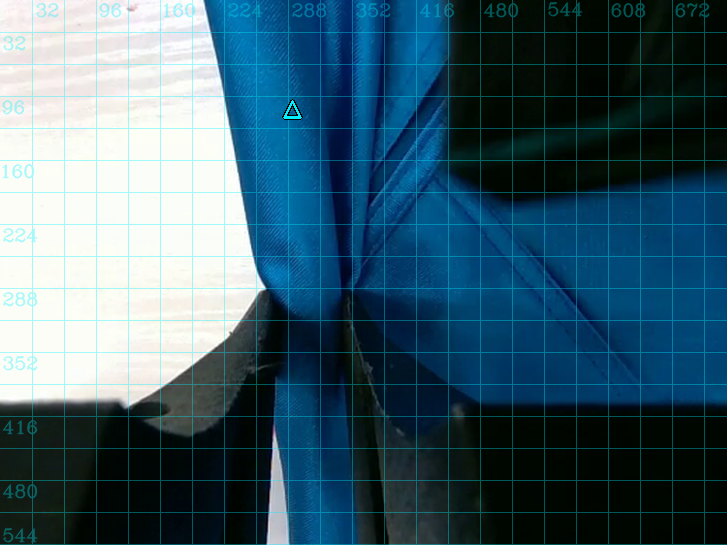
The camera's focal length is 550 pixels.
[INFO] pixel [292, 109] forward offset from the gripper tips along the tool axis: 0.027 m
